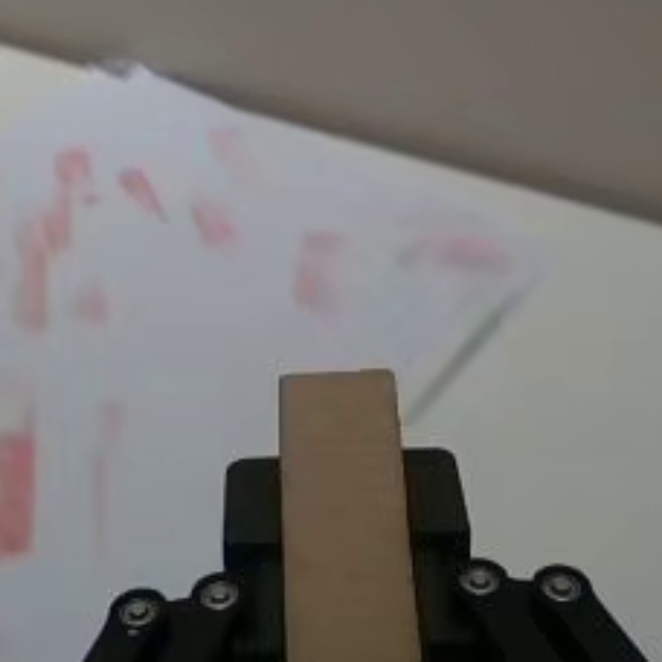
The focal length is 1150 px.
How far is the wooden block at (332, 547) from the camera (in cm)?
15.2
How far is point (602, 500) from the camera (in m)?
0.320
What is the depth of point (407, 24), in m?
0.415
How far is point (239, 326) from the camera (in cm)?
36.3
